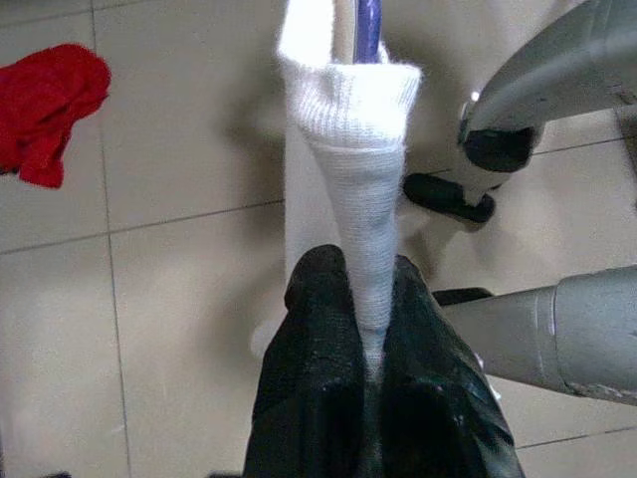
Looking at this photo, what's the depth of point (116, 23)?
~93.1 cm

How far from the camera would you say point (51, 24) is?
~94.0 cm

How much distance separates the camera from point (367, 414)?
~6.4 cm

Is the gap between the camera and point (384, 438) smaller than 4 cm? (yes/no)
no

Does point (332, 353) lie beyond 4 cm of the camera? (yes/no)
yes

